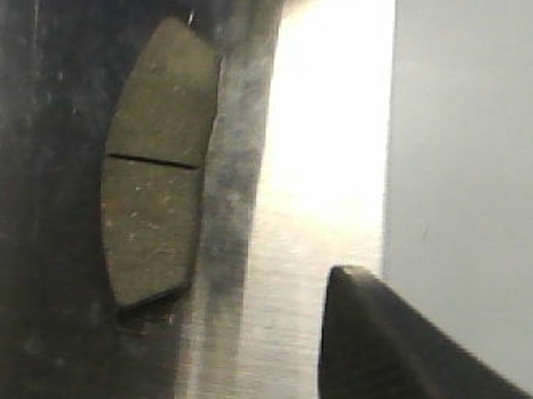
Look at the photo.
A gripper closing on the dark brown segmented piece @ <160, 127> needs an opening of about 0.034 m.
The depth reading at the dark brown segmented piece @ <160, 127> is 0.273 m.
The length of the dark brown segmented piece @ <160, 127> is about 0.100 m.
